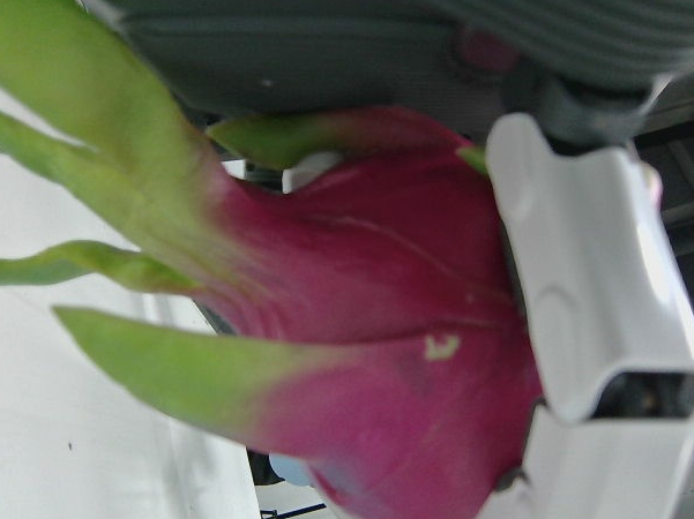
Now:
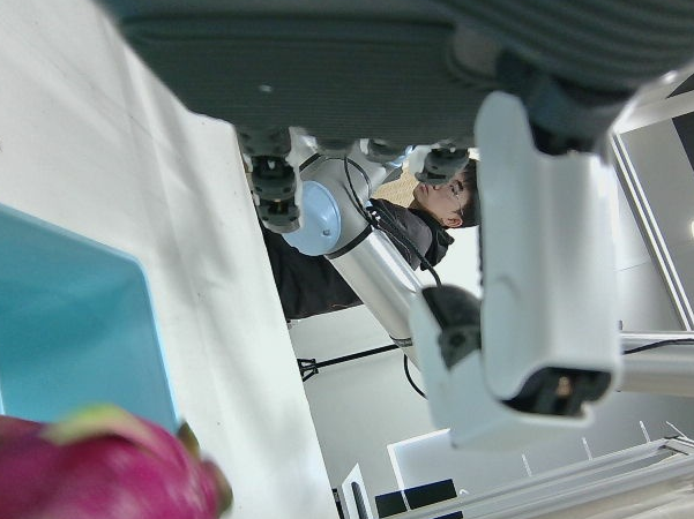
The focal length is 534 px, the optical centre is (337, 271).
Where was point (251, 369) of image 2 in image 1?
out of view
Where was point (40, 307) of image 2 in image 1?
out of view
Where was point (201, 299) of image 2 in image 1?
[192, 511]
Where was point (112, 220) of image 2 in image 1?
[134, 467]
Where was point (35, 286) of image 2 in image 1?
out of view
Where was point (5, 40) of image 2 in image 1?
[74, 343]
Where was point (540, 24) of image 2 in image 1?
on the gripper
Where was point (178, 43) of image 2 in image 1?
on the gripper
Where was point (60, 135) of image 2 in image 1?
[103, 406]
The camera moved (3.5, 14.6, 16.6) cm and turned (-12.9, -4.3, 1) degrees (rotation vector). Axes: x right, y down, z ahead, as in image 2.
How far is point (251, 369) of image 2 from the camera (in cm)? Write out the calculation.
Same point in image 1: out of view, so can't triangulate
Estimated depth: about 90.2 cm
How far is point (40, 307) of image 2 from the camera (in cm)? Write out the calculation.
Same point in image 1: out of view, so can't triangulate
Estimated depth: about 32.6 cm
